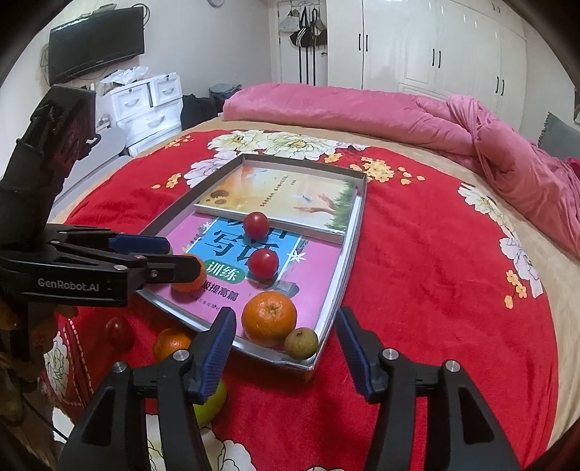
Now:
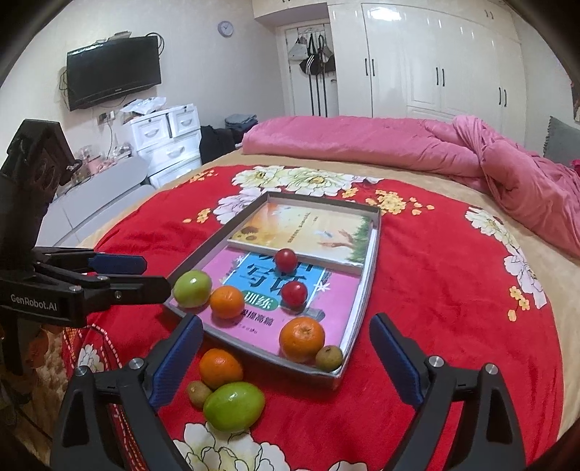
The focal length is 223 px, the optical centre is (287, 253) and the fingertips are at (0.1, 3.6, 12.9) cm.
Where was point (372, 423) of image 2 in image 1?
[355, 421]
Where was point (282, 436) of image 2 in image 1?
[247, 433]
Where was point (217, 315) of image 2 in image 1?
[175, 288]
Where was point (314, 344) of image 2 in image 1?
[282, 326]
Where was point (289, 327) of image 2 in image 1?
[253, 304]
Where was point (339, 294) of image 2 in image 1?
[316, 266]
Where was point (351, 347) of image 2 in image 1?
[328, 331]
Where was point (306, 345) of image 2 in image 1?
[273, 327]
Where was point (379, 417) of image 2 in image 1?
[363, 415]
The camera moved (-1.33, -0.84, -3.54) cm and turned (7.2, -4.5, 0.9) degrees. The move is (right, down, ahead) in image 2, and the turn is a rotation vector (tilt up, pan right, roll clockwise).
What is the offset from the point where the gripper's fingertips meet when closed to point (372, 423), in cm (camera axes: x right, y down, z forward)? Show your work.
In image 1: (355, 421)
Lens distortion: too large to triangulate
Depth ≈ 13.3 cm
Right of the camera ≈ 7.0 cm
Down from the camera ≈ 13.9 cm
From the fingertips = (right, down, depth) − fingertips = (7.0, 13.9, 13.3) − (0.1, 3.6, 12.9) = (6.9, 10.3, 0.4) cm
Between the fingers? no
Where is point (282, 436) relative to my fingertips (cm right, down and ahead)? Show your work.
In image 1: (247, 433)
Lens distortion: significant, but it mostly cancels in the depth
With the camera's turn undone = (247, 433) rotated by (-7.2, 4.5, -0.9) degrees = (265, 483)
Disparity in y = 483 − 436 = 47 px
Pixels from centre = 483 − 253 = 230 px
Depth = (focal length × move down − pixels from centre × move ahead) ÷ disparity = (223 × (-0.84) − 230 × (-3.54)) ÷ 47 = (-187.32 − (-814.2)) ÷ 47 = 626.88 ÷ 47 = 13.3 cm
Right of the camera ≈ -0.4 cm
Down from the camera ≈ 14.5 cm
From the fingertips = (right, down, depth) − fingertips = (-0.4, 14.5, 13.3) − (0.1, 3.6, 12.9) = (-0.5, 10.9, 0.4) cm
Between the fingers? no
